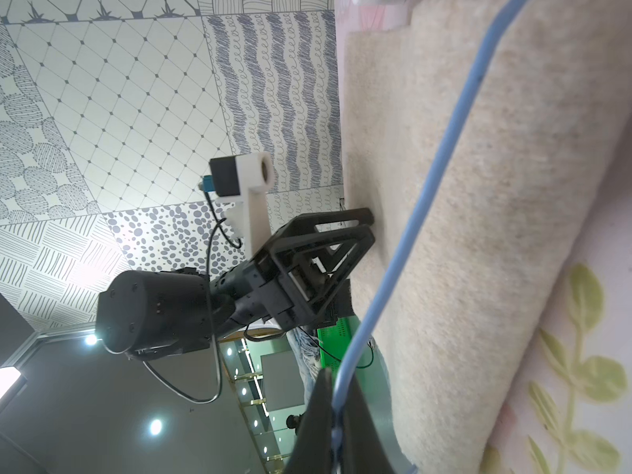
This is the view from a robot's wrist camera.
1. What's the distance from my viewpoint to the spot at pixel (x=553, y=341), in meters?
approximately 0.118 meters
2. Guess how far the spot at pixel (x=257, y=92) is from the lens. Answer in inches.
approximately 23.4 inches
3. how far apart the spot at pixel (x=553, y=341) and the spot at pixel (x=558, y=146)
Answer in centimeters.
approximately 9.1 centimeters
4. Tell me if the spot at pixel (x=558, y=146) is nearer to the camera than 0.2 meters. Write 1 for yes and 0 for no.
1
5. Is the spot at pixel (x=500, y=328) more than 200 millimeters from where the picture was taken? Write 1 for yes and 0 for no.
0
